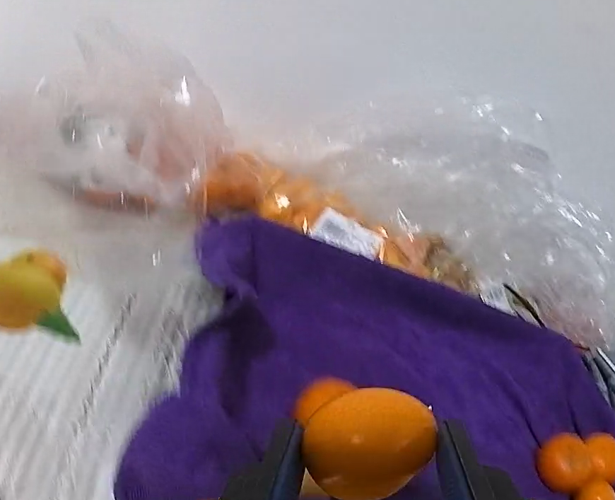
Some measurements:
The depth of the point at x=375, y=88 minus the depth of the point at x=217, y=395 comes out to 0.25 m.
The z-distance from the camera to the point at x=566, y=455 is 0.23 m.
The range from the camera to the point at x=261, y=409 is 0.21 m.
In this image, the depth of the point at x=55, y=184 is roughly 0.28 m.
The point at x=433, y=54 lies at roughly 0.40 m from the camera.
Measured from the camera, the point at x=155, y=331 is 0.23 m away.
